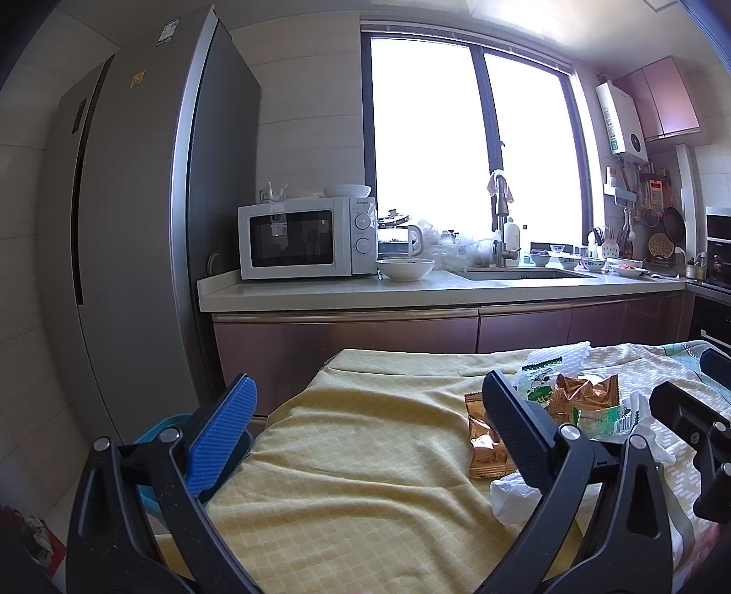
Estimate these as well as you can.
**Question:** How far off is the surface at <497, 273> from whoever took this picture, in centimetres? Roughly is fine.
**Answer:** 114cm

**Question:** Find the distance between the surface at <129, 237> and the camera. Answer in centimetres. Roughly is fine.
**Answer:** 54cm

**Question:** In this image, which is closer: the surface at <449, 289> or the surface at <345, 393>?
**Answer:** The surface at <345, 393>

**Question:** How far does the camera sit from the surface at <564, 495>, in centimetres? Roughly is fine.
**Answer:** 4cm

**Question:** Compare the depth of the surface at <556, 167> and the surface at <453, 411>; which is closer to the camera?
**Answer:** The surface at <453, 411>

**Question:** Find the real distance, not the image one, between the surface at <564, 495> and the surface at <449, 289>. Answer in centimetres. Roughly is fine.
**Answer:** 67cm

